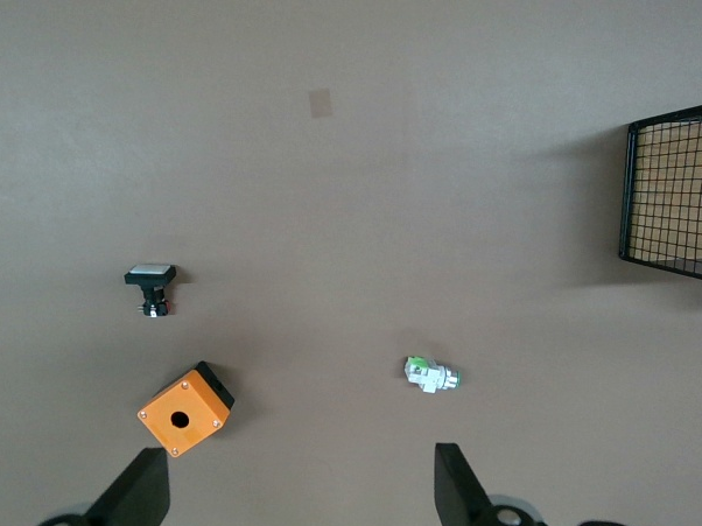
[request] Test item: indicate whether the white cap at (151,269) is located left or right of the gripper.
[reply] Pretty sure it's left.
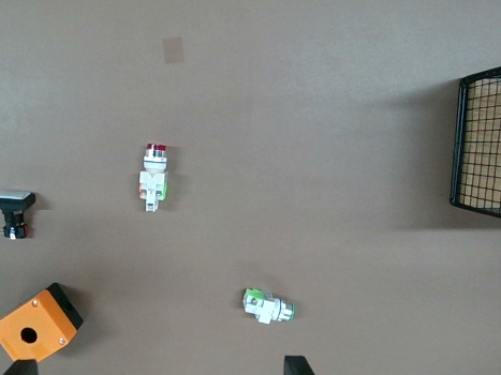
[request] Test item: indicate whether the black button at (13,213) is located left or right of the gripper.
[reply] Pretty sure it's left.
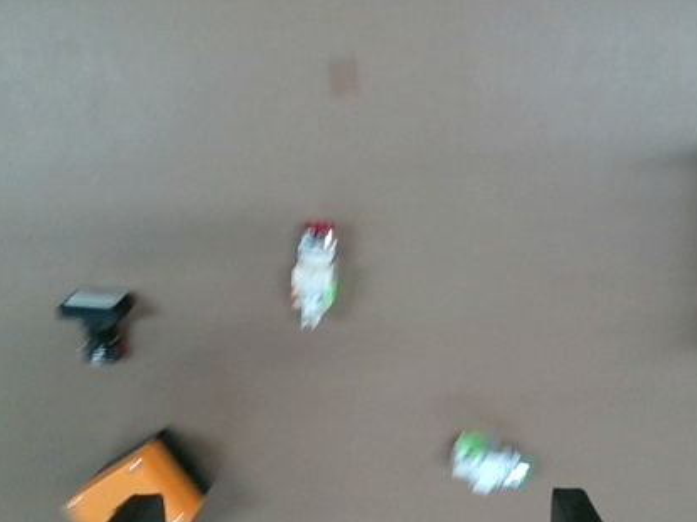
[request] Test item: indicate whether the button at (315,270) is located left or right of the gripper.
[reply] Pretty sure it's left.
